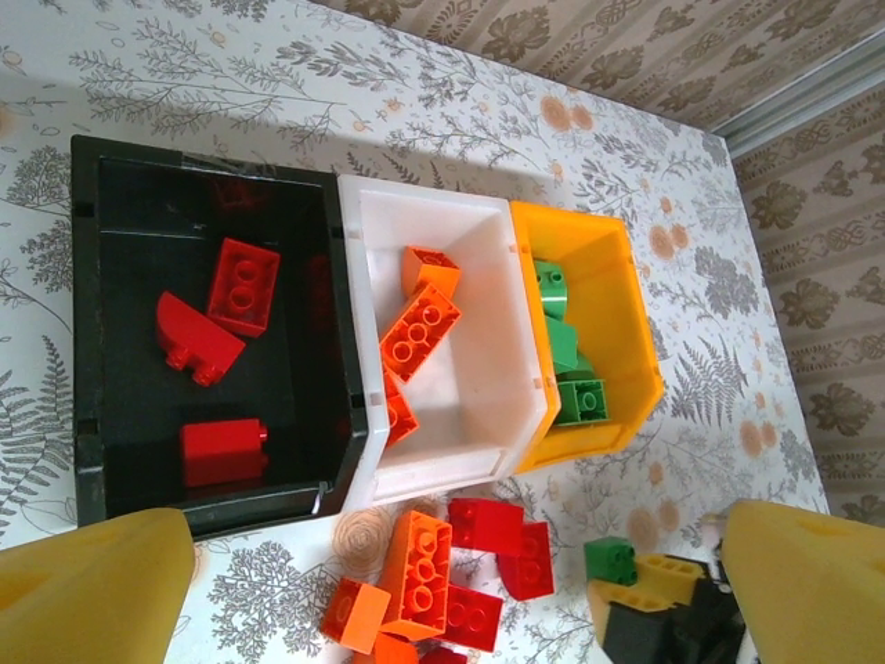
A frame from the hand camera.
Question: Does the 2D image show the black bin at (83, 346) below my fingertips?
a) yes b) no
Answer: b) no

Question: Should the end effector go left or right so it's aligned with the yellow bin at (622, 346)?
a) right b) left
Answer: a) right

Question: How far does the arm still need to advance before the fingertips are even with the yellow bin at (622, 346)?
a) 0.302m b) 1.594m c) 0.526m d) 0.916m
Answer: a) 0.302m

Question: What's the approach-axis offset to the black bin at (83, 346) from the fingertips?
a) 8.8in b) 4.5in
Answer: b) 4.5in

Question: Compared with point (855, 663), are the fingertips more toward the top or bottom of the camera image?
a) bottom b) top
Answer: b) top

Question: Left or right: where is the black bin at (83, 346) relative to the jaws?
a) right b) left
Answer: b) left

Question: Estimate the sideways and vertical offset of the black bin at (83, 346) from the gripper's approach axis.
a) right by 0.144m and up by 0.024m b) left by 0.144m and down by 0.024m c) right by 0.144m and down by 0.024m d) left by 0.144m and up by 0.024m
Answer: b) left by 0.144m and down by 0.024m

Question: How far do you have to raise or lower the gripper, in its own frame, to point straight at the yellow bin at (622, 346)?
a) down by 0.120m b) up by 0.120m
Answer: a) down by 0.120m

